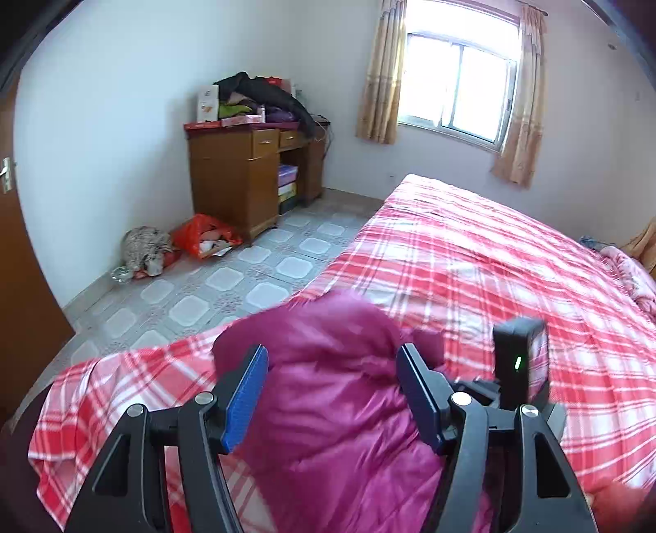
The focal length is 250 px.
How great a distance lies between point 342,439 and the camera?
137 mm

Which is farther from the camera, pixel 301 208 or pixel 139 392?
pixel 301 208

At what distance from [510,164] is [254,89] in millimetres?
2058

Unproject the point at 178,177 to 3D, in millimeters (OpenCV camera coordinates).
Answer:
(-1053, -726, 1392)

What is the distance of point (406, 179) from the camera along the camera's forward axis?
119.0cm

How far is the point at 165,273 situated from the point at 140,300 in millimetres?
253

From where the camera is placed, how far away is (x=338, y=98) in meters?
1.852

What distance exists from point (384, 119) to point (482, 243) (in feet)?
5.504

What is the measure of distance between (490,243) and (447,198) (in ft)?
1.383

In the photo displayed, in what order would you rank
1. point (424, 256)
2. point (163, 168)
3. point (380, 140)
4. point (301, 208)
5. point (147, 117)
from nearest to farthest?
point (424, 256), point (147, 117), point (163, 168), point (380, 140), point (301, 208)

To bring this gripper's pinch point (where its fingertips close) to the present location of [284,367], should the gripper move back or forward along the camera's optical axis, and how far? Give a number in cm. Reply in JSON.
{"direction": "forward", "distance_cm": 3.5}

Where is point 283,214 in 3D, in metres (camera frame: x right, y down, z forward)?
(-0.397, -0.572, 2.027)

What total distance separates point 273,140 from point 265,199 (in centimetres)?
40.8

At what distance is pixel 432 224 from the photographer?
0.693 meters

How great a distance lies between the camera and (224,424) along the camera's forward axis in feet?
0.213

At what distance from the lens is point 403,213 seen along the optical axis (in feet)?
2.418

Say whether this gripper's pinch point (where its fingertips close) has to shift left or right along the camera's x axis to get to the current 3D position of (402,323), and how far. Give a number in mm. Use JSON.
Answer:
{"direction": "right", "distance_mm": 102}

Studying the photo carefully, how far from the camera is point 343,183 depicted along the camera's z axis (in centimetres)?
234.2

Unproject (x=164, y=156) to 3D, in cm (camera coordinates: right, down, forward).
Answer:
(-107.6, -81.9, 121.2)

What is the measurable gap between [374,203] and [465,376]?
7.358ft

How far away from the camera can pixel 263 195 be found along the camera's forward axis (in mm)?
1545

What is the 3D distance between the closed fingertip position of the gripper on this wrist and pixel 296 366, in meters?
0.050

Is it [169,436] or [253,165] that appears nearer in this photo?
[169,436]

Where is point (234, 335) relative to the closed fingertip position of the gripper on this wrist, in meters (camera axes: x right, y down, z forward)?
(-0.075, 0.006, 0.053)

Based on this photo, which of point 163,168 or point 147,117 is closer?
point 147,117

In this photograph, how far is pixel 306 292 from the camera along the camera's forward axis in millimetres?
403

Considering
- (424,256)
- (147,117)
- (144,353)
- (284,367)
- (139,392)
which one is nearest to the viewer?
(284,367)
